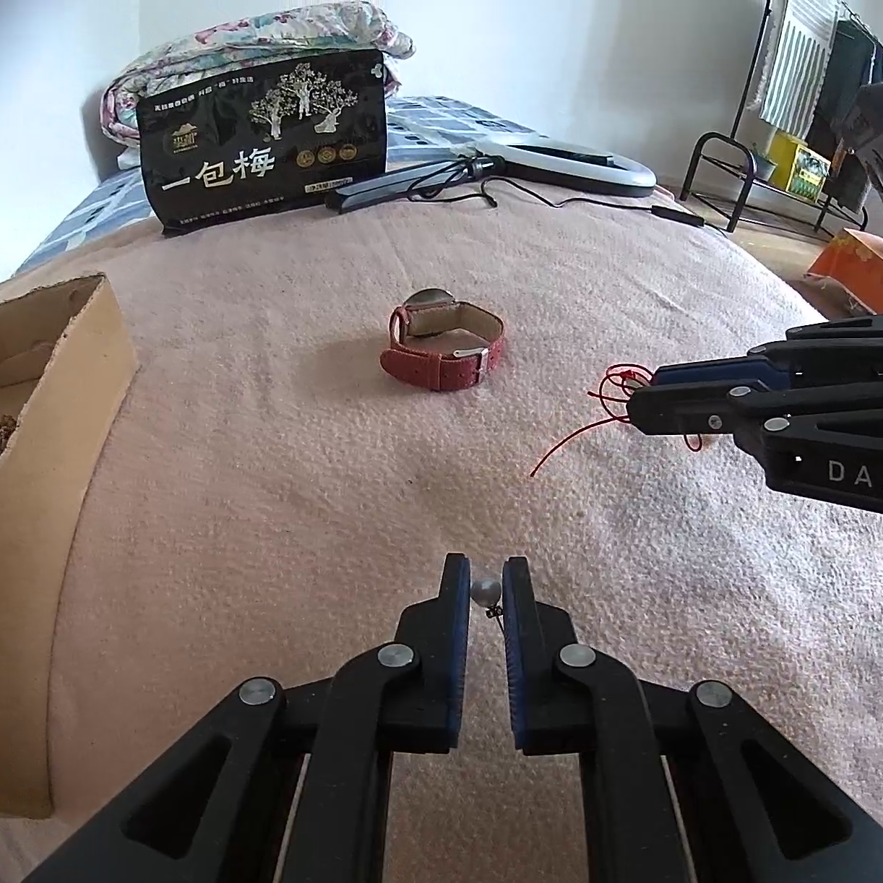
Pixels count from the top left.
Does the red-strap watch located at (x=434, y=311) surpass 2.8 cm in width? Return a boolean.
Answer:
True
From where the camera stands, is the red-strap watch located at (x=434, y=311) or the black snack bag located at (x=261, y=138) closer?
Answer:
The red-strap watch.
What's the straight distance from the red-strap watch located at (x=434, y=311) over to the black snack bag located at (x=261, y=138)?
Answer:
27.7 cm.
